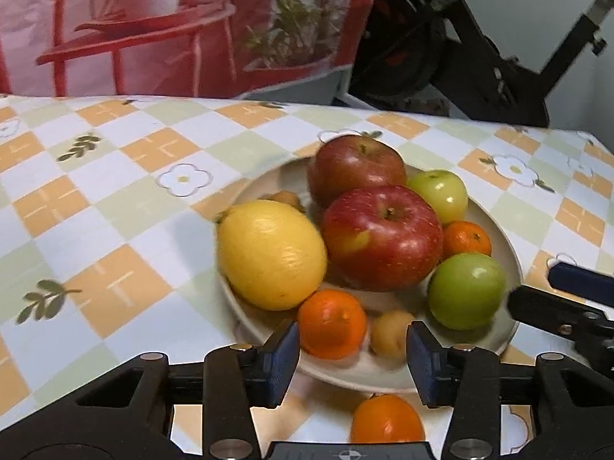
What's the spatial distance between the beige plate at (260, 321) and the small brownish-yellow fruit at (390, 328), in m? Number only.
0.069
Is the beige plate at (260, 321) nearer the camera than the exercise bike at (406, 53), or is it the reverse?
beige plate
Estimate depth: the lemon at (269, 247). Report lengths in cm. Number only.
19.7
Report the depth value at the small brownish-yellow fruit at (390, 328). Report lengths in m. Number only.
0.213
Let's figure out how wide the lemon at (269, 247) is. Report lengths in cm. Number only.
5.6
